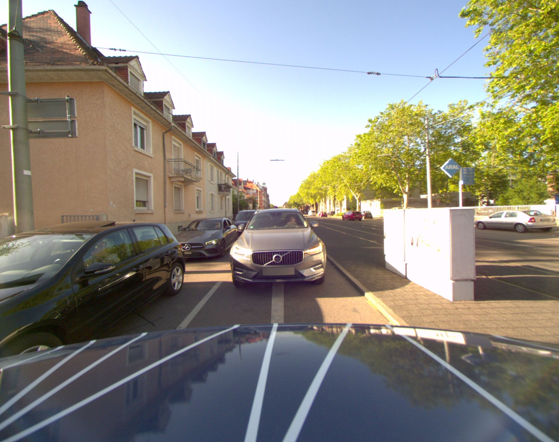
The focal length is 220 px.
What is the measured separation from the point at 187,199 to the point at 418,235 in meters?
16.8

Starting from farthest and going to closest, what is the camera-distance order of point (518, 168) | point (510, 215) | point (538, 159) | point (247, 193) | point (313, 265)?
point (247, 193) > point (518, 168) > point (538, 159) > point (510, 215) > point (313, 265)

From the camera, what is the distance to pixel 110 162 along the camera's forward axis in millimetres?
9368

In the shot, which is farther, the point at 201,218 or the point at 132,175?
the point at 201,218

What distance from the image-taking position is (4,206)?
29.6 ft

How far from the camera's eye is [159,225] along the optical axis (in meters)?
13.2

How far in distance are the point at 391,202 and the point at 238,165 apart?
30.7 metres

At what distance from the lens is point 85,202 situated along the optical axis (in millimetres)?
9073

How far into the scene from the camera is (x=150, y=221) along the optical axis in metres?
12.2

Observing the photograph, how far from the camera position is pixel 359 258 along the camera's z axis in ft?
23.4

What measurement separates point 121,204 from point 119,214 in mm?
472

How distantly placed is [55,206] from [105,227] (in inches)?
89.5

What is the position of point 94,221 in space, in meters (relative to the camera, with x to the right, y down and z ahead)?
(-7.79, 0.00, 9.04)

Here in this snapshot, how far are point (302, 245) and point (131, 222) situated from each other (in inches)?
398

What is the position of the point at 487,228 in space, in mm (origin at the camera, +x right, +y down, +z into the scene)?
(15150, 537, 16258)

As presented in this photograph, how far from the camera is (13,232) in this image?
5645mm

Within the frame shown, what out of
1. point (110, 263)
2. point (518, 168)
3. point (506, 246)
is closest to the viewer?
point (110, 263)

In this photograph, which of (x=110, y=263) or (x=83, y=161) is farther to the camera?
(x=83, y=161)

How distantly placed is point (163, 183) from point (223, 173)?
15628 millimetres

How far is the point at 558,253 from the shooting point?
23.8 ft

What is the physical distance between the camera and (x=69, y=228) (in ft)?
29.8

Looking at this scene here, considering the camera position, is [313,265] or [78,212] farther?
[78,212]

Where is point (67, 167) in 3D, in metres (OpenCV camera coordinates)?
(-8.95, -2.23, 8.96)
